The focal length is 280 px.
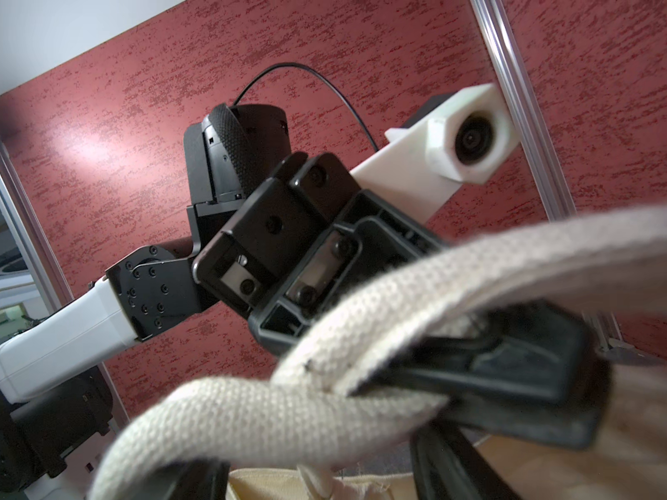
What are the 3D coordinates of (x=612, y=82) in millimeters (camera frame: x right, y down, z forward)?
(412, -233, 434)

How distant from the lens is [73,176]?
1.799 feet

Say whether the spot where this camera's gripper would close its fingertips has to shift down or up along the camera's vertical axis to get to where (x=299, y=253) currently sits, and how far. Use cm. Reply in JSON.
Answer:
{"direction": "up", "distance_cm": 4.7}

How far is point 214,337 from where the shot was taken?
594 mm

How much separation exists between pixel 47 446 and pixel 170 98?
0.548 meters

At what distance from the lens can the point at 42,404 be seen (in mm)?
245

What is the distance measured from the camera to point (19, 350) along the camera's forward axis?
0.225 meters

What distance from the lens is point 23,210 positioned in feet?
1.782

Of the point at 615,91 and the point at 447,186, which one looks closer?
the point at 447,186

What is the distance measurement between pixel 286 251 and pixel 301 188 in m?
0.023

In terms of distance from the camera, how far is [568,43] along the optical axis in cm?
46.5

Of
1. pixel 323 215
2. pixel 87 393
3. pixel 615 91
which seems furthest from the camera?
pixel 615 91

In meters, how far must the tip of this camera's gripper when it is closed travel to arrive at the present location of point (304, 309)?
0.031

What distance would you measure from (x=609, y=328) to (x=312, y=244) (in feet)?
2.549

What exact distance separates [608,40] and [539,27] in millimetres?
119

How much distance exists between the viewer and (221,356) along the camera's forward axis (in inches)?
23.54

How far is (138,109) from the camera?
542 millimetres

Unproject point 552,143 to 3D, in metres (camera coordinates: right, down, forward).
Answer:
(0.428, -0.195, 0.570)

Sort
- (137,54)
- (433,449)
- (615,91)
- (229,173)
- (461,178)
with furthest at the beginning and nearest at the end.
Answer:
1. (137,54)
2. (615,91)
3. (229,173)
4. (461,178)
5. (433,449)

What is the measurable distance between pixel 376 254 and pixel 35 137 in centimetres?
79.6

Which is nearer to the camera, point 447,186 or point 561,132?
point 447,186

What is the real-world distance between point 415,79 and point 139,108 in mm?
563

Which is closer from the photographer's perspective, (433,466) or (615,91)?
(433,466)

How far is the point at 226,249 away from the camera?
0.101 metres

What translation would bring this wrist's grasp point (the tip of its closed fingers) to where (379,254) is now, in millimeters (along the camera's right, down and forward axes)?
(22, -47, 4)

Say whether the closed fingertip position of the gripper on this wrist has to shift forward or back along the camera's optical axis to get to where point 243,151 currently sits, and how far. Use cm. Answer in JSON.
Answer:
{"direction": "forward", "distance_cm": 6.9}

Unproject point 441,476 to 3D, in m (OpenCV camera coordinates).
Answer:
(0.026, 0.051, 0.071)
